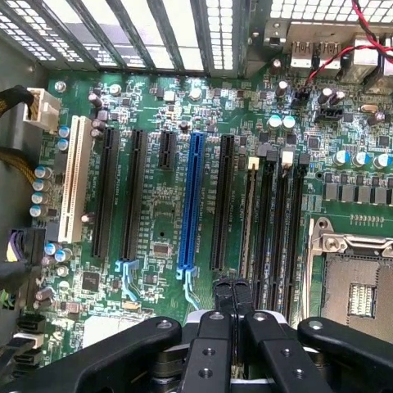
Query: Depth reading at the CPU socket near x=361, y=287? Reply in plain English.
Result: I'd say 20.4 centimetres.
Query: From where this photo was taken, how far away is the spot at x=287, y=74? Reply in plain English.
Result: 21.9 centimetres from the camera.
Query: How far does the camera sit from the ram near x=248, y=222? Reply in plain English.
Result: Looks like 21.3 centimetres.
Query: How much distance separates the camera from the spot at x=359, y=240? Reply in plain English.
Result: 20.6 centimetres or so.
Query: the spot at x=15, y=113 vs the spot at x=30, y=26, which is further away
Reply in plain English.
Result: The spot at x=15, y=113 is more distant.
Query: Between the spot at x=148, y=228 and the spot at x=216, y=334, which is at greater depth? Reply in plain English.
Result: The spot at x=148, y=228, it's more distant.
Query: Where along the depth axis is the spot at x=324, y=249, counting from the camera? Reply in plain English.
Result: That's 20.4 centimetres.
